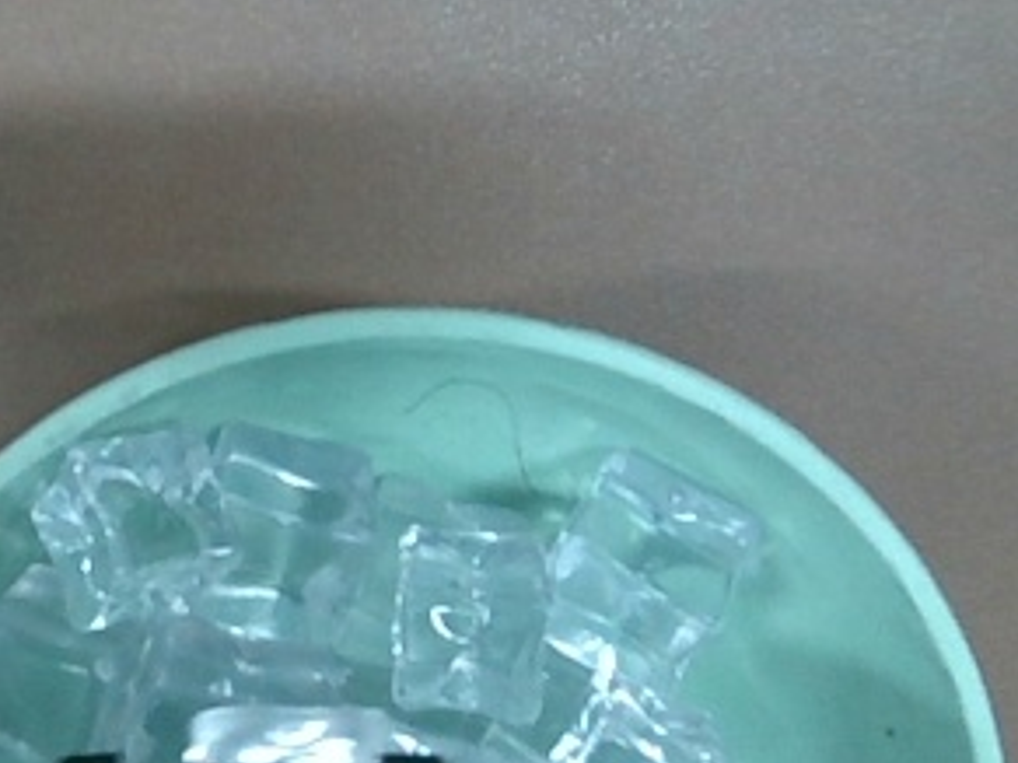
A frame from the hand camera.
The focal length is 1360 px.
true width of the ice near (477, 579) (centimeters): 2
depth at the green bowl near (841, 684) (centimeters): 17
